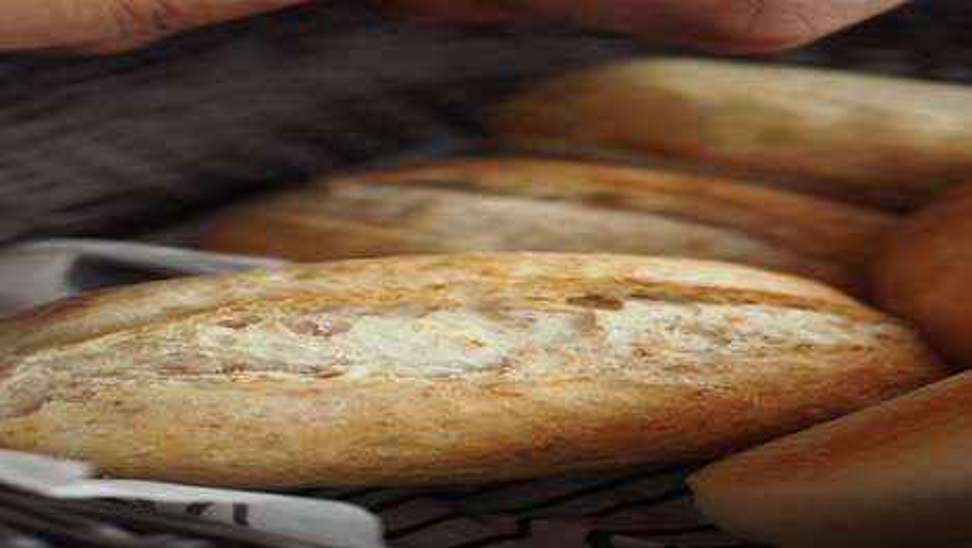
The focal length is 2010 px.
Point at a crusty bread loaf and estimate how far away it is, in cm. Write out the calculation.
Pixel: (561, 221)
Edges: (219, 221), (885, 227)
Size in the image = √((885 - 219)² + (227 - 221)²) = 666 px
Physical size ≈ 16.0 cm
Depth = focal length · physical size / size in the image = 2010 · 16.0 / 666 = 48.3 cm
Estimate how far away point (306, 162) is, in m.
0.557
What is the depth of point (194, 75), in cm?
52.5
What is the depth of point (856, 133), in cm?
50.5
